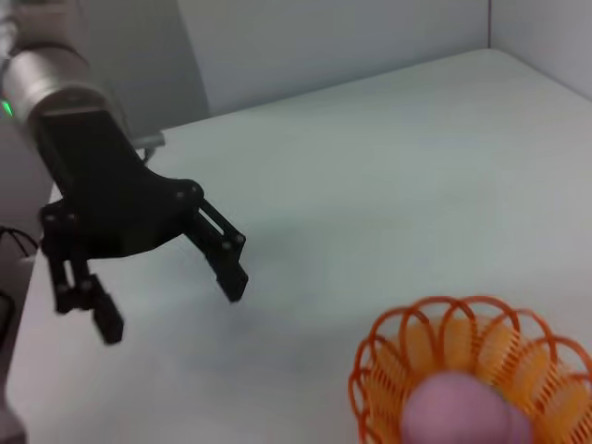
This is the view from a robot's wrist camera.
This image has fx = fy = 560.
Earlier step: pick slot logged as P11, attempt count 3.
What depth would a depth sensor at the camera report for the spot at pixel x=511, y=274?
16.4 in

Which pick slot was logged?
P11

Tell me how far into the scene the basket at x=407, y=338 sits, measured from the camera.
13.8 in

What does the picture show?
A black robot gripper hangs over a white surface, with an orange woven basket holding a smooth pink object at the lower right.

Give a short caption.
Robot gripper and orange basket with pink object

Check: the spot at pixel x=458, y=166 nearer than 50 in to camera?
yes

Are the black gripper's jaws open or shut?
Open

